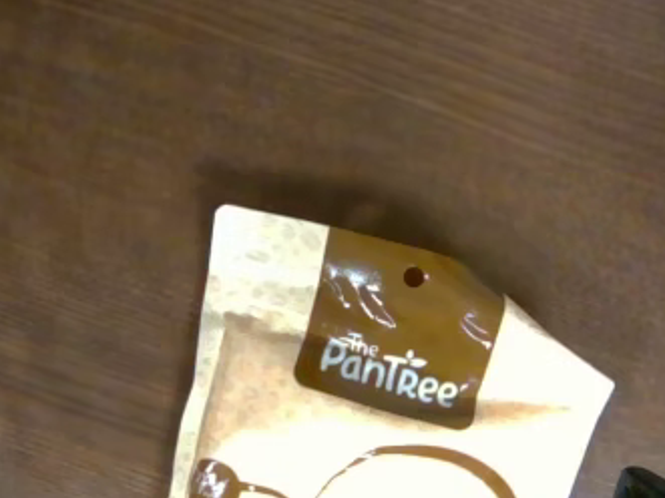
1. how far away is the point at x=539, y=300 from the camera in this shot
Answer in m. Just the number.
0.275
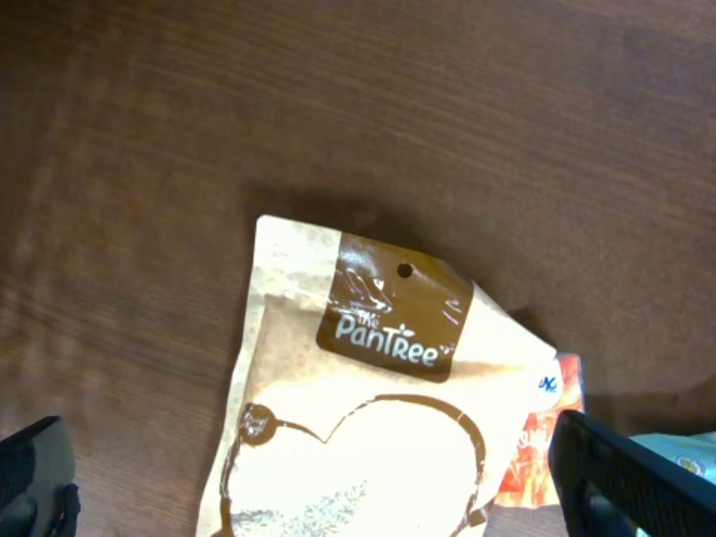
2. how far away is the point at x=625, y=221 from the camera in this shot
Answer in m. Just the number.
0.284
